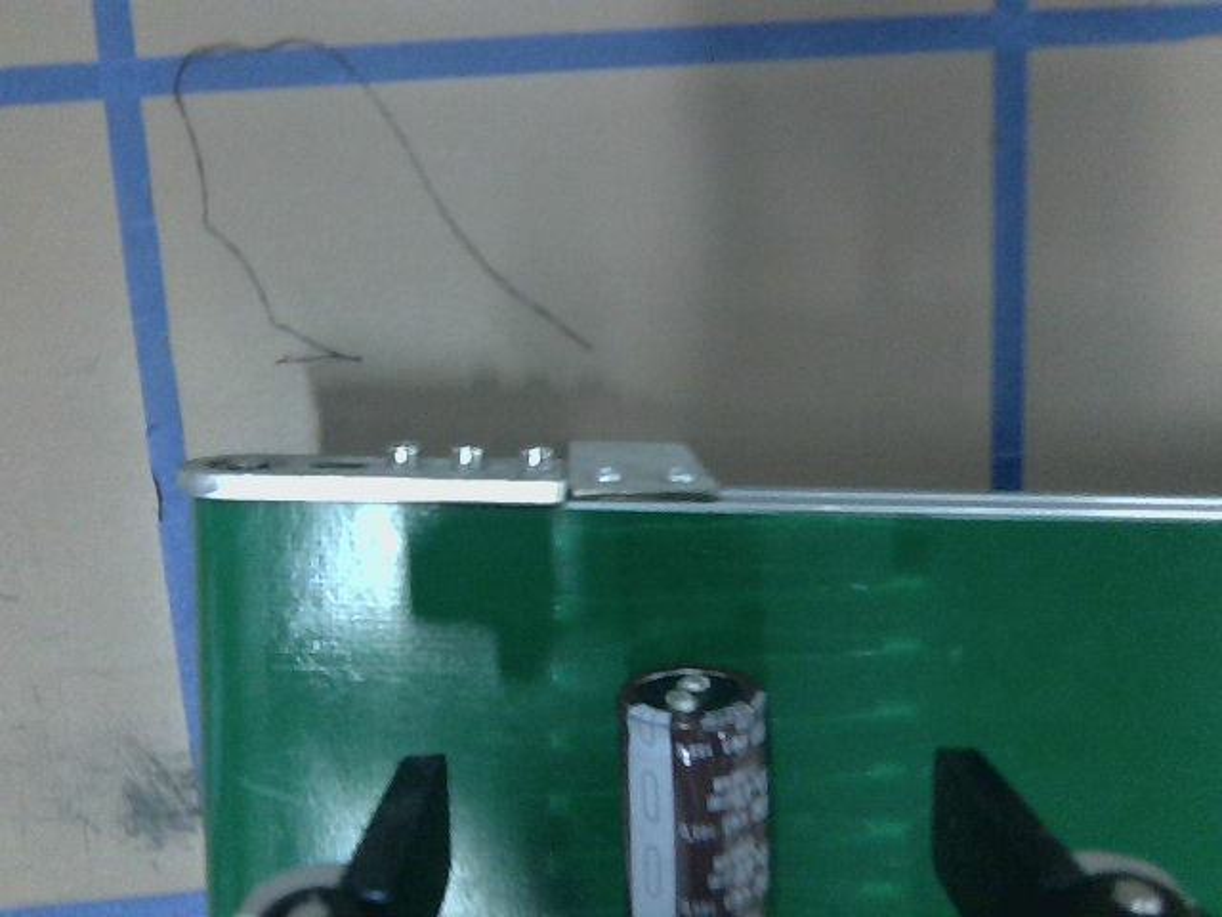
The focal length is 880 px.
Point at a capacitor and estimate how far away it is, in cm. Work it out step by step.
Location: (694, 721)
Opposite edges: (625, 795), (766, 790)
Apparent size = √((766 − 625)² + (795 − 790)²) = 141 px
Actual size ≈ 3.0 cm
Distance from the camera = focal length × actual size ÷ apparent size = 880 × 3.0 ÷ 141 = 18.7 cm
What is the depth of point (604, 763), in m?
0.195
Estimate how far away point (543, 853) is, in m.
0.197
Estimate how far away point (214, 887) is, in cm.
19.7
